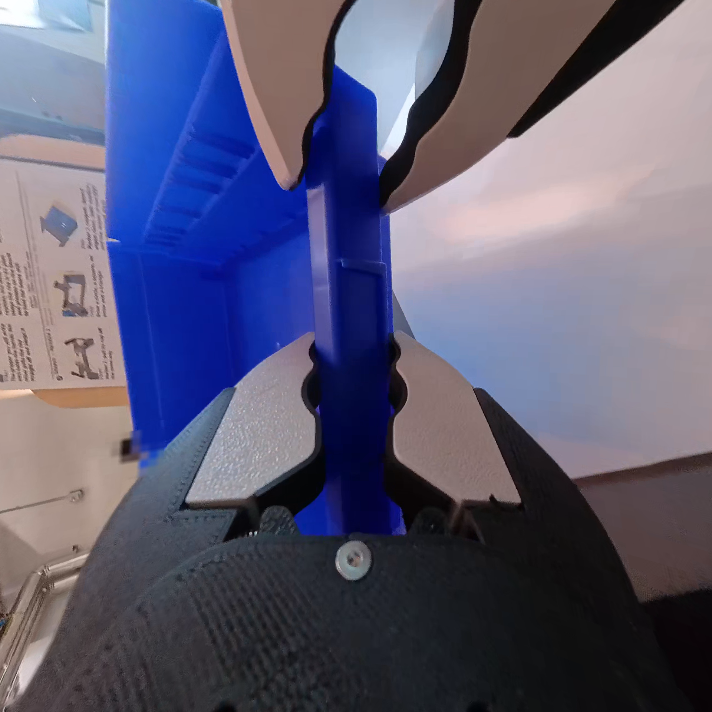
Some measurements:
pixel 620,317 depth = 16 cm
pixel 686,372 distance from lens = 14 cm
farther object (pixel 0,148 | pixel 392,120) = Pixel 0,148
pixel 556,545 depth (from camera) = 6 cm
